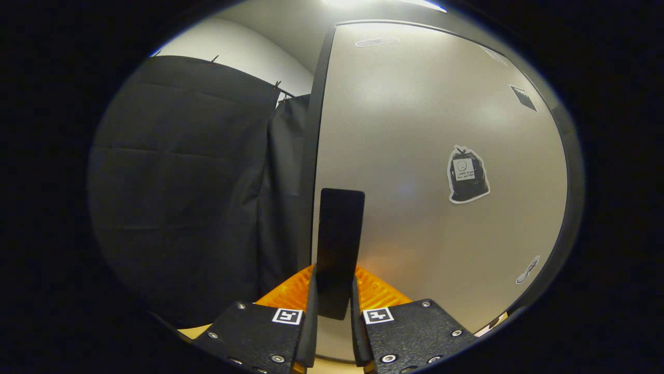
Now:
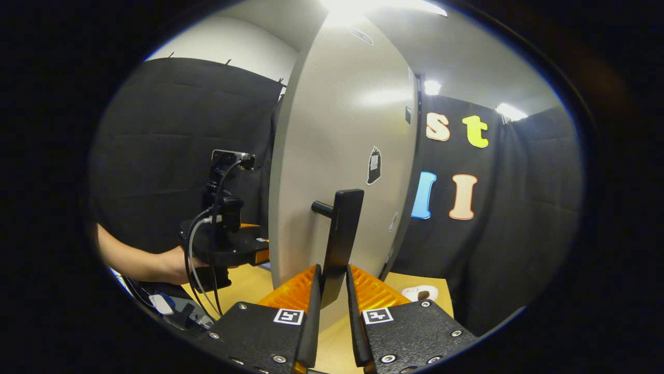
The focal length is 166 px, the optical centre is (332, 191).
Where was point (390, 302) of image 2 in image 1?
on the gripper
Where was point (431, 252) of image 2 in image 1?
hidden
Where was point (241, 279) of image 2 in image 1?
hidden
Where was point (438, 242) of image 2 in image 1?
hidden
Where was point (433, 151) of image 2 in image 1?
hidden
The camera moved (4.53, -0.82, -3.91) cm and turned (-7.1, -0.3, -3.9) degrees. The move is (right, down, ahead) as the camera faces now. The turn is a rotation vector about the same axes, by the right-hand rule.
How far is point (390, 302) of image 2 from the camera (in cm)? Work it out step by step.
In image 1: it moves with the camera, so can't triangulate
Depth ~ 7.8 cm
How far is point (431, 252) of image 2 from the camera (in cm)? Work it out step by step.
In image 1: hidden, so can't triangulate
Depth ~ 79.2 cm
